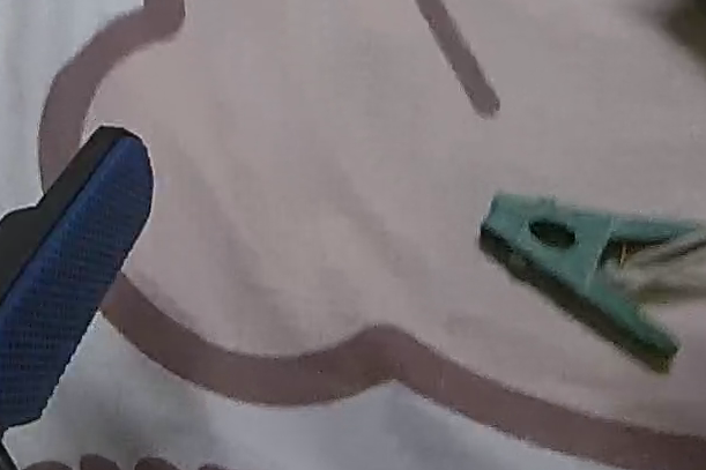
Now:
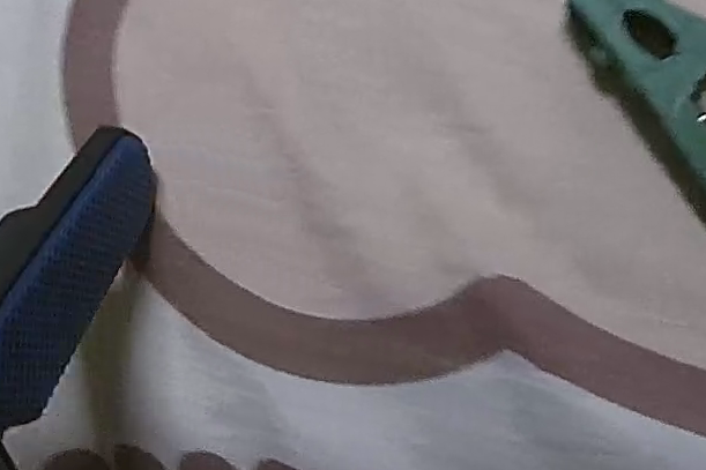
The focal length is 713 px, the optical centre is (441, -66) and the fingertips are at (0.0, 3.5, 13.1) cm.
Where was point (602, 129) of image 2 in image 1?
[464, 221]
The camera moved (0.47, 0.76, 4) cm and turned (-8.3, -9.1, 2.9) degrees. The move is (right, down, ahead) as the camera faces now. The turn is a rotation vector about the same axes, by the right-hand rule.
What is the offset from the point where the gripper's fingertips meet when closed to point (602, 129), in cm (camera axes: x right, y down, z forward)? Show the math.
Match in image 1: (464, 221)
Lens distortion: too large to triangulate
Depth by eye ≈ 11.5 cm
Right of the camera ≈ 2.7 cm
Down from the camera ≈ 3.3 cm
From the fingertips = (right, down, depth) - fingertips = (2.7, 3.3, 11.5) - (0.0, 3.5, 13.1) = (2.7, -0.2, -1.6) cm
Between the fingers? maybe
